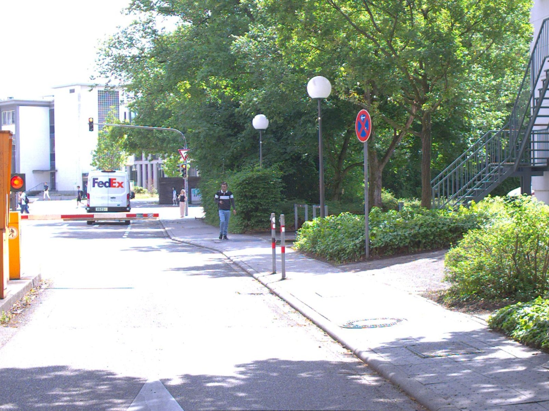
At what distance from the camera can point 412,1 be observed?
23.7 m

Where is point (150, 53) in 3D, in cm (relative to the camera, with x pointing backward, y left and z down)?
(-6173, 653, -793)

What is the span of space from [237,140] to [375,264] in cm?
2383

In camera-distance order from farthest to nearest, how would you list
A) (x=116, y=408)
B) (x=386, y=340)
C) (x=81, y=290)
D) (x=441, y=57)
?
(x=441, y=57) → (x=81, y=290) → (x=386, y=340) → (x=116, y=408)

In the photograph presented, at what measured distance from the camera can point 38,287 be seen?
16.8 metres

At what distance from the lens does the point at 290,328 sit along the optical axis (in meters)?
12.7

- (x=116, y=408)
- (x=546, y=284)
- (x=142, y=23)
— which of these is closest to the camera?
(x=116, y=408)

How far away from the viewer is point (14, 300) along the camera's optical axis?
14.2 m

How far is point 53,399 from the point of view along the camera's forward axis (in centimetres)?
829

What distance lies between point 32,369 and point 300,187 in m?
37.0

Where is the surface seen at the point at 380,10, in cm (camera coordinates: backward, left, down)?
(-2499, -224, -413)

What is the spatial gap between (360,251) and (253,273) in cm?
203

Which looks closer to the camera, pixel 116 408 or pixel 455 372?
pixel 116 408

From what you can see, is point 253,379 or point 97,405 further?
point 253,379

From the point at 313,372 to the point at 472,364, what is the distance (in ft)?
4.23

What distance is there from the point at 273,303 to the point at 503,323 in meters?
4.90

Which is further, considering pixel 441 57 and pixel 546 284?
pixel 441 57

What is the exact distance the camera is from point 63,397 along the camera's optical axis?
8292mm

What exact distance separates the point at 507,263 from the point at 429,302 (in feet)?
5.11

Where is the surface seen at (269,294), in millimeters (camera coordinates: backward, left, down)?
(-17156, 79, 1284)

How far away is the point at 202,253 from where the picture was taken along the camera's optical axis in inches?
1103

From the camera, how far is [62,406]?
805 cm

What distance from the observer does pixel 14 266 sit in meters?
14.6
